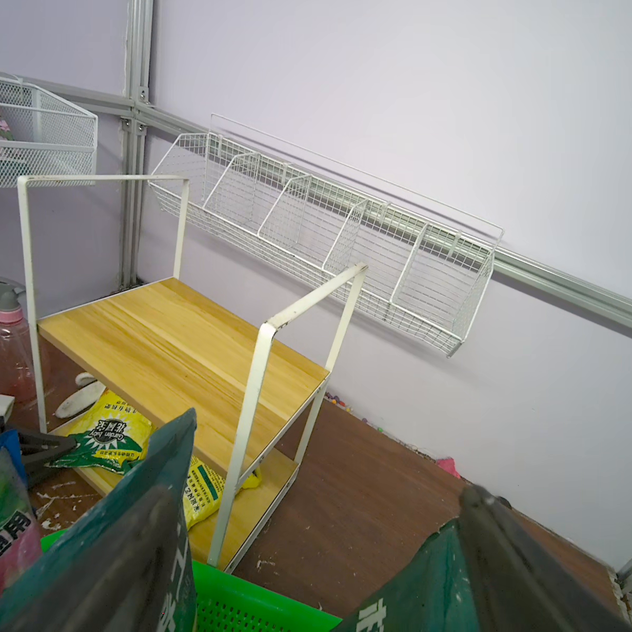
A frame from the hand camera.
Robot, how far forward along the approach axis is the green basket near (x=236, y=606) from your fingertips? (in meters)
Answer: 0.114 m
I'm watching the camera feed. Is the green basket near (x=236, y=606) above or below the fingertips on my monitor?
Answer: below
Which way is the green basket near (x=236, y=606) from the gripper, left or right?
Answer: left
